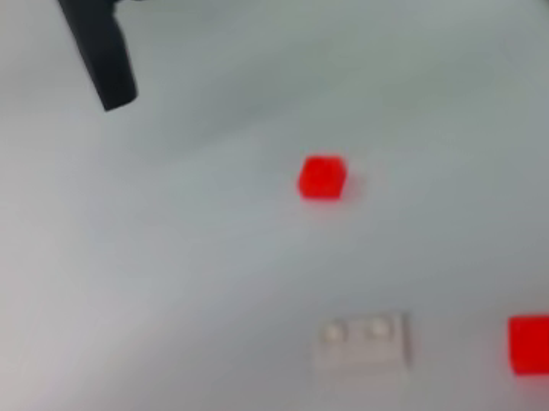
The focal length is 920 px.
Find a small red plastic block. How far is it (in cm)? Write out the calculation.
Position in the image: (536, 339)
Opposite edges: (537, 315), (537, 375)
Size in pixels = 375 - 315 = 60 px
True size ≈ 1.9 cm
Distance from the camera = focal length × true size / size in pixels = 920 × 1.9 / 60 = 29.1 cm
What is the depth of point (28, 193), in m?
0.433
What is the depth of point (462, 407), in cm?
29.3
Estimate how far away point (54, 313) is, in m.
0.374
